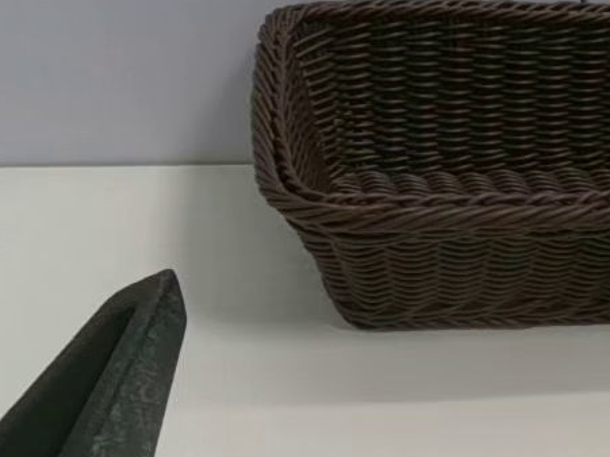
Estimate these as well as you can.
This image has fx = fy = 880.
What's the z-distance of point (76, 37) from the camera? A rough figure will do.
About 0.53 meters.
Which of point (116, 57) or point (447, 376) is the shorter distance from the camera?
Point (447, 376), I think.
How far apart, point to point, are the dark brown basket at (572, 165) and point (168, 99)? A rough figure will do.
Close to 0.25 meters.
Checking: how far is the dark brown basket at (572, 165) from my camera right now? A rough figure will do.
Roughly 0.54 meters.
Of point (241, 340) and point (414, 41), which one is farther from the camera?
Point (414, 41) is the farther one.
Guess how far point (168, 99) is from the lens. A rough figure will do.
Point (168, 99) sits about 0.55 meters away.
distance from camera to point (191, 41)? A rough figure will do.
It's about 0.53 meters away.
